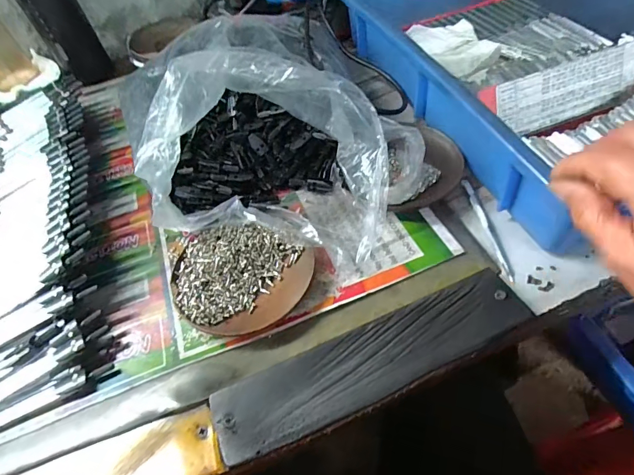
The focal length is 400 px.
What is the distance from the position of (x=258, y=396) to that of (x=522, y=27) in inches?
21.43

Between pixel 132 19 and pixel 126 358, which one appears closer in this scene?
pixel 126 358

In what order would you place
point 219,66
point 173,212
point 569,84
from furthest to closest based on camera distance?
1. point 569,84
2. point 173,212
3. point 219,66

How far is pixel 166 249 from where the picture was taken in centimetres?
36.8

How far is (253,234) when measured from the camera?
0.33 meters

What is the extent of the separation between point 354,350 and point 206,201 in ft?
0.62

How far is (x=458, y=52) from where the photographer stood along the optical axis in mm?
485

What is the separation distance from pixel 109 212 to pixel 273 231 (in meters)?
0.19

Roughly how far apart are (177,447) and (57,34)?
531 millimetres

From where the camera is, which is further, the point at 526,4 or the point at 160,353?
the point at 526,4

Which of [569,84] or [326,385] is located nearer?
[326,385]

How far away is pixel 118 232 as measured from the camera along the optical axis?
0.38 m

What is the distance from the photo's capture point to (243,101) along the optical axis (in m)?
0.44

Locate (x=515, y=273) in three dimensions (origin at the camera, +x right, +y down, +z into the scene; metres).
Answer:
(0.155, 0.028, 0.314)

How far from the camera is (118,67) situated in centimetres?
60.5

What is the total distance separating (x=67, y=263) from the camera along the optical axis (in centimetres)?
31.0

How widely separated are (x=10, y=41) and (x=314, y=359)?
22.88 inches

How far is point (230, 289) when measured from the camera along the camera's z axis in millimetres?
316

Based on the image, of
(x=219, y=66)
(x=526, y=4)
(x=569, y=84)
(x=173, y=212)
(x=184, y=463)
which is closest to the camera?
(x=184, y=463)

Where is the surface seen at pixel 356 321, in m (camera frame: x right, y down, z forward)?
(0.030, 0.063, 0.304)

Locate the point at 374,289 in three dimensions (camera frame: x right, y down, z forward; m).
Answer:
(0.046, 0.041, 0.315)

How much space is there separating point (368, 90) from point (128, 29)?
36.3 centimetres

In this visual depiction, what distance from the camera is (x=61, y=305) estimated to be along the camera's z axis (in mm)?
308
